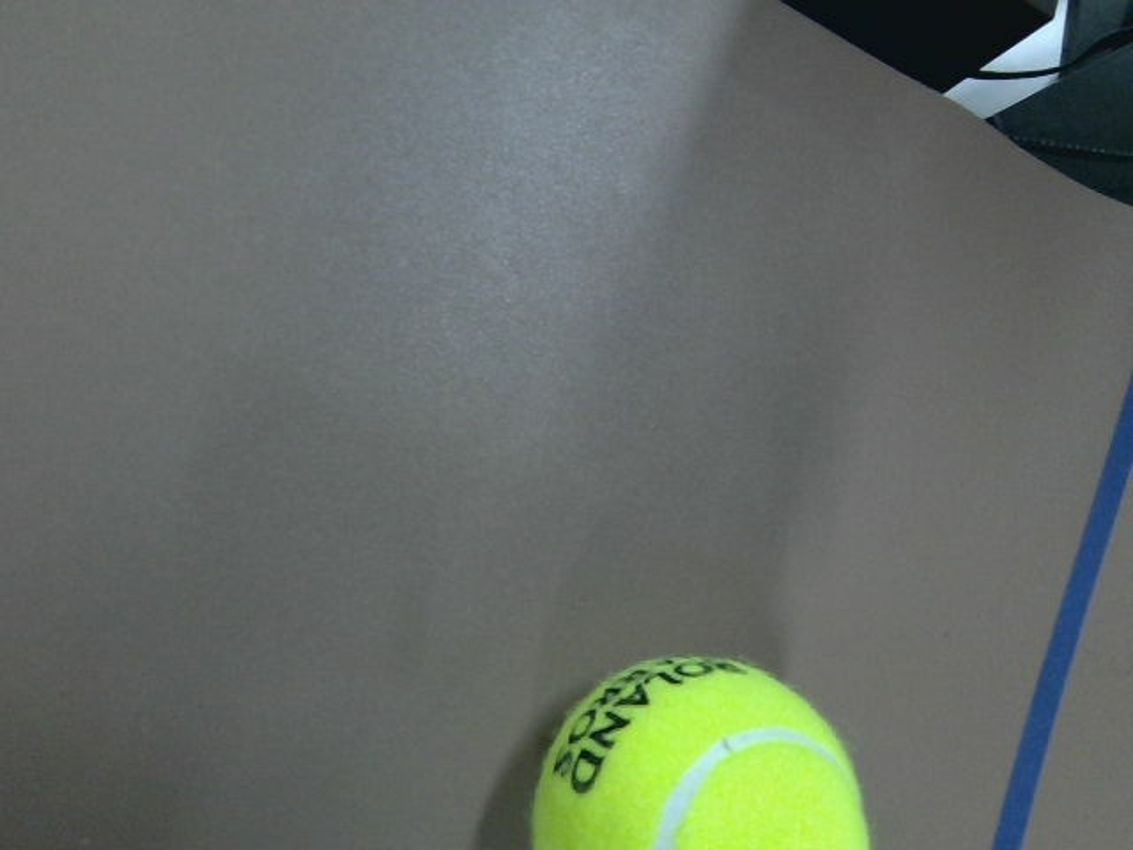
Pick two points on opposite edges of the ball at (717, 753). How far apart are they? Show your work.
True span ≈ 6.2 cm
Edge pixels: (547, 753), (845, 753)
Span in pixels = 845 - 547 = 298 px
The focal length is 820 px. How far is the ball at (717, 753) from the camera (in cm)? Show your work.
Distance = focal length × true span / span in pixels = 820 × 6.2 / 298 = 17.1 cm
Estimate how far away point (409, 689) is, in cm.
19.6
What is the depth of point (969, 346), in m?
0.250
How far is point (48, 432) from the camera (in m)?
0.181
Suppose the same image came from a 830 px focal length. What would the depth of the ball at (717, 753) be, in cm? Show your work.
Distance = focal length × true span / span in pixels = 830 × 6.2 / 298 = 17.3 cm
